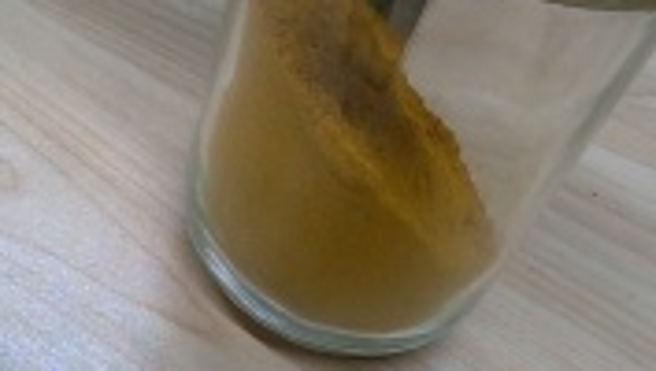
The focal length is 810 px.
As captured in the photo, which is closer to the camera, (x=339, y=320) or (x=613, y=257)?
(x=339, y=320)

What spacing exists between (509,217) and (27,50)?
85 mm

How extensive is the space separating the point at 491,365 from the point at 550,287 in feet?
0.067

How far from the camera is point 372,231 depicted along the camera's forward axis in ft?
0.284

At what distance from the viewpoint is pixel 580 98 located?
0.250 feet

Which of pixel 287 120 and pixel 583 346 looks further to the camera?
pixel 583 346

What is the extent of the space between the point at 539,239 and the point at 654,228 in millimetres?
24

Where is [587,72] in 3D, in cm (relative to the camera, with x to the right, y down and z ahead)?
(2.3, -1.0, 7.3)

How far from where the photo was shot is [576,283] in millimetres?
128

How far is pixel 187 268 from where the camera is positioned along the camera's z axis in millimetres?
107

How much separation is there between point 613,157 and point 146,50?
0.291 feet

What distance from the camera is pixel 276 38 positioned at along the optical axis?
8.0 cm

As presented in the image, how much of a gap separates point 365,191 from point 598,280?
62 mm

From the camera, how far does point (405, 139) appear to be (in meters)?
0.078

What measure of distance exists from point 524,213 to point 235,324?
1.52 inches

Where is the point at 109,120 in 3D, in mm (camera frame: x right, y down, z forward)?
(-34, -10, 124)

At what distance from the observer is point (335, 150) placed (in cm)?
8.2

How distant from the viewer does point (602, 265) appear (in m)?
0.133

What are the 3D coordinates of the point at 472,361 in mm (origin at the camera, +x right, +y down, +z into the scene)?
(19, 23, 111)

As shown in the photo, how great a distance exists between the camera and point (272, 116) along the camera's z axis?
0.084m
